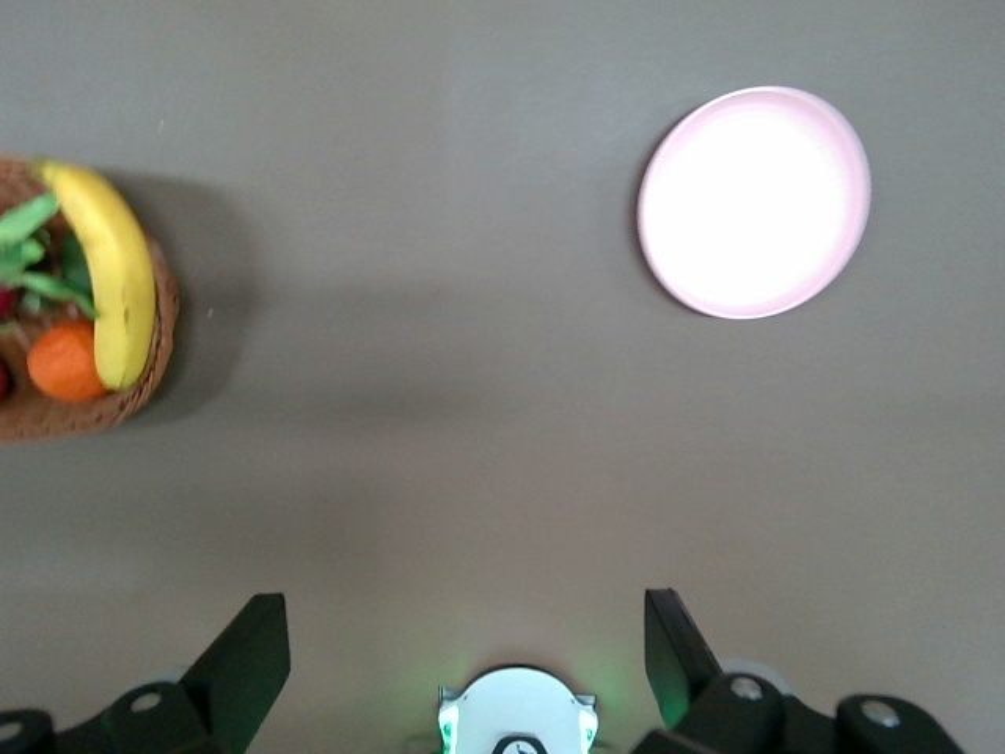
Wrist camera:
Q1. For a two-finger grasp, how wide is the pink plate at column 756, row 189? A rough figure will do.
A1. For the pink plate at column 756, row 189, the width is 20 centimeters.

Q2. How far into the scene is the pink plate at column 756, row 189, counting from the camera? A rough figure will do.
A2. The camera is separated from the pink plate at column 756, row 189 by 54 centimeters.

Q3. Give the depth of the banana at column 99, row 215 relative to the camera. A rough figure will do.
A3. The banana at column 99, row 215 appears at a camera distance of 46 centimeters.

